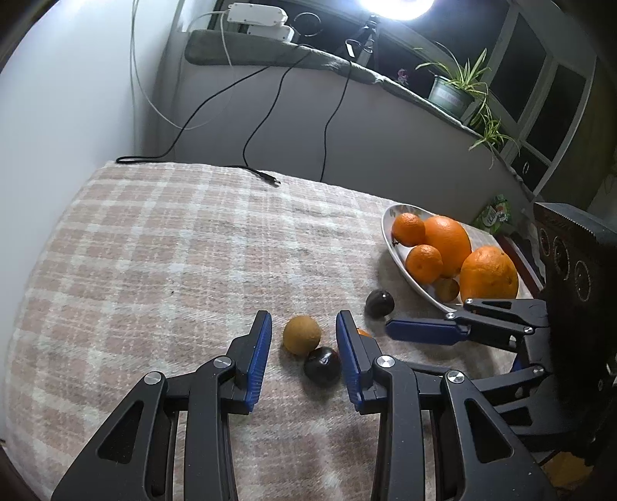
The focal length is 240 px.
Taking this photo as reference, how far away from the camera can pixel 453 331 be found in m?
0.131

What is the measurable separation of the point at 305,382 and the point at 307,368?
0.46 inches

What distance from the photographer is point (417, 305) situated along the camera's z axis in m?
0.221

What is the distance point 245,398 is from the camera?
67mm

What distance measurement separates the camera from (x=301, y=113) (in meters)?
0.464

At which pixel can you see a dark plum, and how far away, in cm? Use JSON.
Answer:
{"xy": [322, 365], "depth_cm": 13.6}

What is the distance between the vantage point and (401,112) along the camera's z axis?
0.485 m

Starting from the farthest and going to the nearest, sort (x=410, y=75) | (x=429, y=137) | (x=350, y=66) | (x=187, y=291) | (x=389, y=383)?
(x=410, y=75) > (x=429, y=137) > (x=350, y=66) > (x=187, y=291) > (x=389, y=383)

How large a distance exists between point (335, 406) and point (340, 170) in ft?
1.892

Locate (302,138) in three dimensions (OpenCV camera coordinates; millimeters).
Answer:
(-5, -278, 514)

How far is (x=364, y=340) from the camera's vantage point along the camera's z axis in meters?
0.096

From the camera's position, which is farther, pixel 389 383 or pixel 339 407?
pixel 339 407

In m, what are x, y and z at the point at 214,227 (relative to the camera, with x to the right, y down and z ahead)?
(-0.082, -0.026, 0.204)

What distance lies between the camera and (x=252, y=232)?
216 mm

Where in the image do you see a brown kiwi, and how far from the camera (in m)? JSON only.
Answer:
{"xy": [302, 334], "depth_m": 0.145}

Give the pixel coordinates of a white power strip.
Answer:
(262, 17)

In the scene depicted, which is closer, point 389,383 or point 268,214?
point 389,383

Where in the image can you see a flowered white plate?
(393, 246)

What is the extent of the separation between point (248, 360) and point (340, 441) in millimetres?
96

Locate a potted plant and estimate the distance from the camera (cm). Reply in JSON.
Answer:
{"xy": [451, 92], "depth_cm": 48.6}

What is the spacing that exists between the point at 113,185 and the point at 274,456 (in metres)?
0.294

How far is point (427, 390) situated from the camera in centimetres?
6.5
